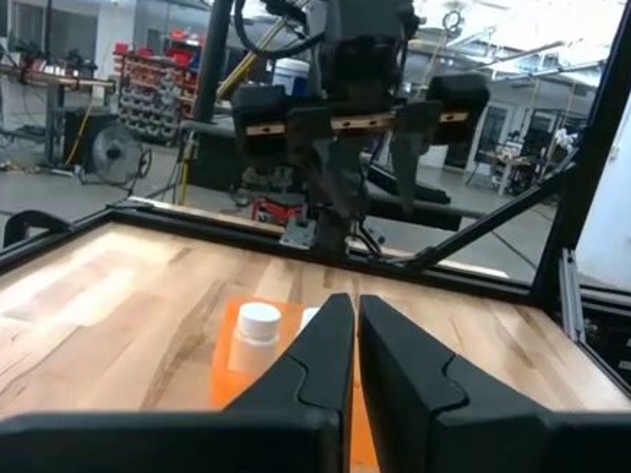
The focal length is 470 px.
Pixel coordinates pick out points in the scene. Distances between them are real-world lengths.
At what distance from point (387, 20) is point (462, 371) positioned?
0.292 m

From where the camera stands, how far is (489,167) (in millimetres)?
4655

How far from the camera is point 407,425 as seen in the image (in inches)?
2.70

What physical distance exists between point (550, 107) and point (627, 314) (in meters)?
4.407

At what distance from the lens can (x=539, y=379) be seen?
594 mm

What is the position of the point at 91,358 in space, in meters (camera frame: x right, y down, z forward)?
(-0.217, 0.118, 0.452)

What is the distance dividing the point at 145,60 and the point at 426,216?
3884 mm

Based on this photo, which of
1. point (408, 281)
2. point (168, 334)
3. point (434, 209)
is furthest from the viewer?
point (434, 209)

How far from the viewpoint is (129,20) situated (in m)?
4.383

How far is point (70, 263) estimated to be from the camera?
0.619 m

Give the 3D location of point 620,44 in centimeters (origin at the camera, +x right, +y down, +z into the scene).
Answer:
(46.5, -29.4, 70.7)

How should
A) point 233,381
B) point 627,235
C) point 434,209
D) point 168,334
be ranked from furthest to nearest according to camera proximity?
1. point 627,235
2. point 434,209
3. point 168,334
4. point 233,381

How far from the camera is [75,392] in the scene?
402mm

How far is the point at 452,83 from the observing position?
0.332 m

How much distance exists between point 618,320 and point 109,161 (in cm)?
389.9

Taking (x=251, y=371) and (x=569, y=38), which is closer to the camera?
(x=251, y=371)

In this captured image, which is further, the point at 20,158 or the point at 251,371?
the point at 20,158

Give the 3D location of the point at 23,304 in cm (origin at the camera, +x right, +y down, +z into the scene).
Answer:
(-32.1, 7.5, 51.0)

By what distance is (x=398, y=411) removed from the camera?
72 mm

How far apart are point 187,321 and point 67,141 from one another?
13.006 ft

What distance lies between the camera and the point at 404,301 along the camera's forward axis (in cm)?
73.3

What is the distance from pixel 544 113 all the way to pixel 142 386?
5.064 meters

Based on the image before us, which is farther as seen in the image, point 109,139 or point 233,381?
point 109,139
